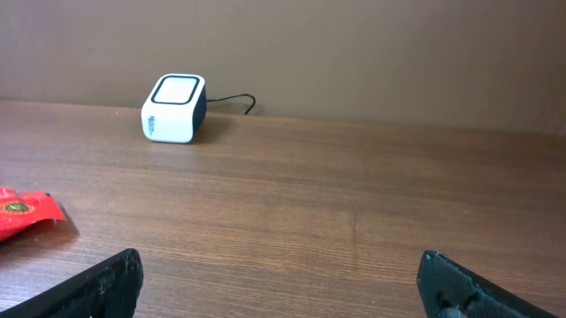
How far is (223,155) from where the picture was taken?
469mm

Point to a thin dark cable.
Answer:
(241, 95)

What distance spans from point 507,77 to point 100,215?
0.711 meters

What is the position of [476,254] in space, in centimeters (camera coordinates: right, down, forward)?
(21.3, 10.5, 30.8)

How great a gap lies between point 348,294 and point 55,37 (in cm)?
72.3

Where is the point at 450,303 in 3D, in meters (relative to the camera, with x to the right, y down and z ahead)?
(0.047, 0.040, 0.078)

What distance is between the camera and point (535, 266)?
11.75 inches

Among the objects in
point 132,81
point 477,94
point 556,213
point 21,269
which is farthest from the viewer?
point 132,81

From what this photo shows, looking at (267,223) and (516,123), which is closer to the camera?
(267,223)

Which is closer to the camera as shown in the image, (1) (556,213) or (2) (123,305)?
(2) (123,305)

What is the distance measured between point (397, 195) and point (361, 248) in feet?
0.392

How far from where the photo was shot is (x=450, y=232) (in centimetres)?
33.5

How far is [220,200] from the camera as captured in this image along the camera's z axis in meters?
0.370

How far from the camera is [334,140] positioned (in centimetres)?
52.6

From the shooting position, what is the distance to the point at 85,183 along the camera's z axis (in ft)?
1.283

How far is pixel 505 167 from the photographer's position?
465 mm

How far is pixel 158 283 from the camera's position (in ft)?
0.870

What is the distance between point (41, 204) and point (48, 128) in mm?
285
